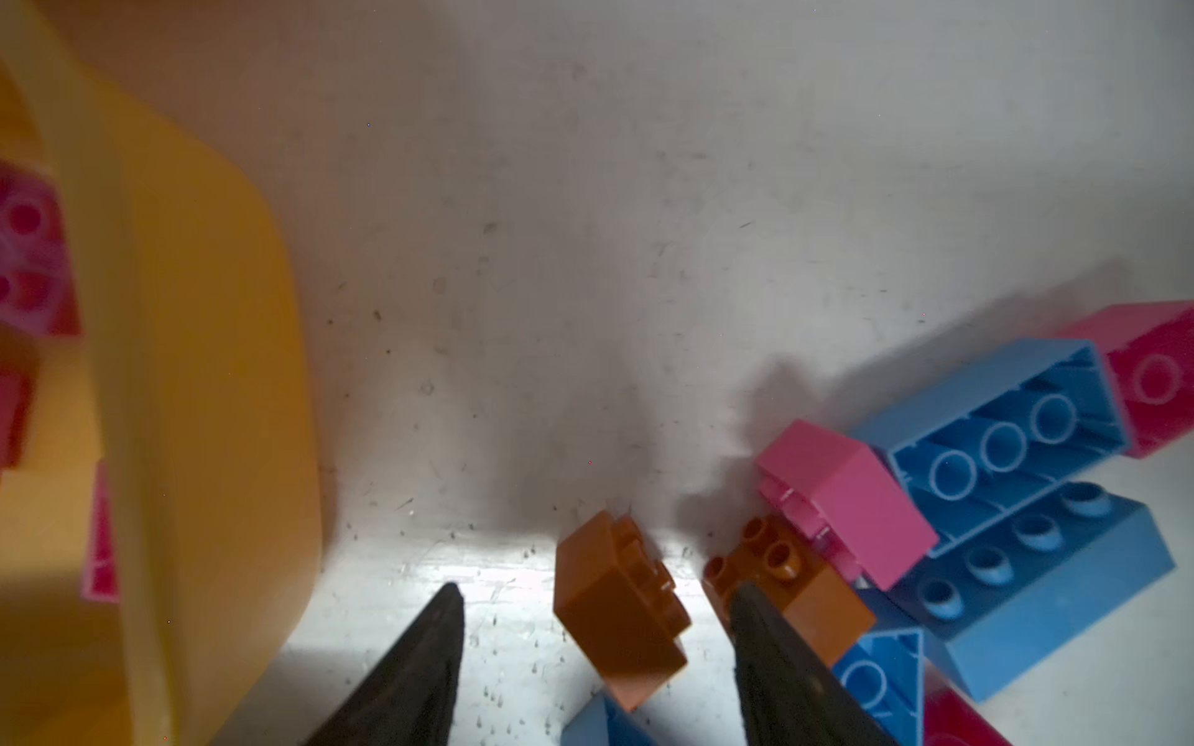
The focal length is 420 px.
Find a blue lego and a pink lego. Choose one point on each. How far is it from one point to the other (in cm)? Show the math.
Blue lego: pixel (992, 436), depth ≈ 11.9 cm
Pink lego: pixel (827, 483), depth ≈ 10.4 cm
Gap across the image ≈ 5.6 cm
Depth gap = 11.9 − 10.4 = 1.5 cm
Total distance = √(gap across the image² + depth gap²) = √(5.6² + 1.5²) = 5.8 cm
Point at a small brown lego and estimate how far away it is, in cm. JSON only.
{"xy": [619, 610], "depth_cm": 10.4}
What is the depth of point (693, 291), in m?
0.13
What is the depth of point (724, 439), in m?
0.13
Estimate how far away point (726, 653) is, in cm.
13.7
